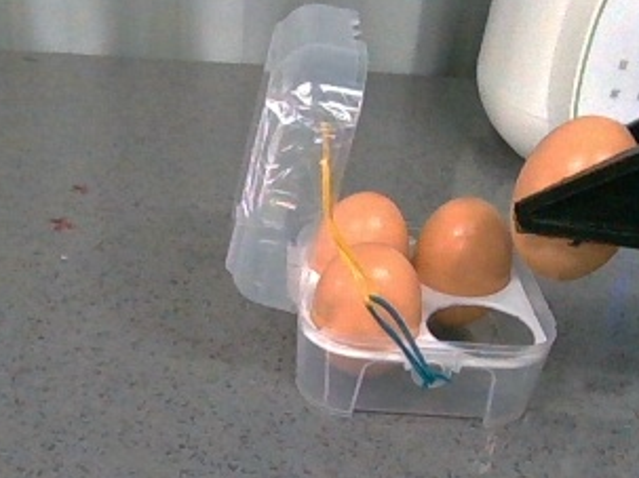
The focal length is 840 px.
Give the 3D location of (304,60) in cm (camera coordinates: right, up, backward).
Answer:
(-0.5, 5.8, -28.4)

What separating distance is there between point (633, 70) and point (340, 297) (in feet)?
0.919

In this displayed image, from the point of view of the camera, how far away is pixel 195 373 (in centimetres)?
34.4

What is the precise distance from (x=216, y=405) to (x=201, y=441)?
22 millimetres

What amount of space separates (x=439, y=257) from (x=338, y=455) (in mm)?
96

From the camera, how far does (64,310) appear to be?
1.238 feet

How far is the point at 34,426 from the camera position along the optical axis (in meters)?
0.304

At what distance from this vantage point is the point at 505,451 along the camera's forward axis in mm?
322

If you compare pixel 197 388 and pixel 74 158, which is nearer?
pixel 197 388

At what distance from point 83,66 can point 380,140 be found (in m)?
0.279

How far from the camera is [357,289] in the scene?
0.316 meters

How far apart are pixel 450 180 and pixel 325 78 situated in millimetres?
294

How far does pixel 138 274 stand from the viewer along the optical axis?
414mm

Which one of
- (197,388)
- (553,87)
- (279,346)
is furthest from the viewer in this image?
(553,87)

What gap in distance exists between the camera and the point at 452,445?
322 mm

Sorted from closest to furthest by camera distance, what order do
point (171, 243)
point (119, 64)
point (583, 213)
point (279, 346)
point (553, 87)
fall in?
1. point (583, 213)
2. point (279, 346)
3. point (171, 243)
4. point (553, 87)
5. point (119, 64)

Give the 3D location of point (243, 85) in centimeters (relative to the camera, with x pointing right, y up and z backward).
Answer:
(-6.5, 12.8, -72.0)

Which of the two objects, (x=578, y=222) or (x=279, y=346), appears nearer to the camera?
(x=578, y=222)

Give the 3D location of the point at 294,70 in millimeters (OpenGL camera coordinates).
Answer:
(-9, 55, -286)

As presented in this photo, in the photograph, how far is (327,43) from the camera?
0.287 meters

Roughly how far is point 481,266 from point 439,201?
0.183 m

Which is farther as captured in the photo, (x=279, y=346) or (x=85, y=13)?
(x=85, y=13)

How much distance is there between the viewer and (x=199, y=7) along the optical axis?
0.756 metres
